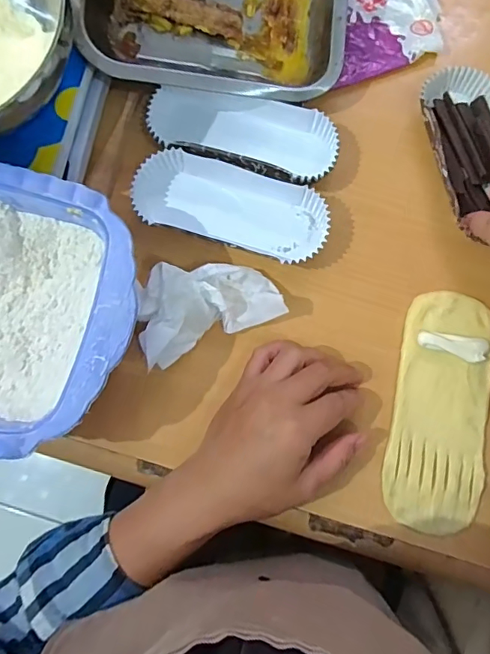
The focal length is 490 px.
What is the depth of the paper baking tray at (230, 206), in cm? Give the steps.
Edges: (133, 178), (328, 235)
True size ≈ 15.9 cm
Size in pixels = sqrt((328 - 133)^2 + (235 - 178)^2) = 203 px
Distance from the camera = focal length * true size / size in pixels = 490 * 15.9 / 203 = 38.4 cm
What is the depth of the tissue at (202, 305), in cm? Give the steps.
Edges: (139, 344), (273, 283)
True size ≈ 10.6 cm
Size in pixels = sqrt((273 - 139)^2 + (344 - 283)^2) = 147 px
Distance from the camera = focal length * true size / size in pixels = 490 * 10.6 / 147 = 35.3 cm
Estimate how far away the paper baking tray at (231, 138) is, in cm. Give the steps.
Edges: (146, 111), (338, 153)
True size ≈ 15.7 cm
Size in pixels = sqrt((338 - 146)^2 + (153 - 111)^2) = 197 px
Distance from the camera = focal length * true size / size in pixels = 490 * 15.7 / 197 = 39.1 cm
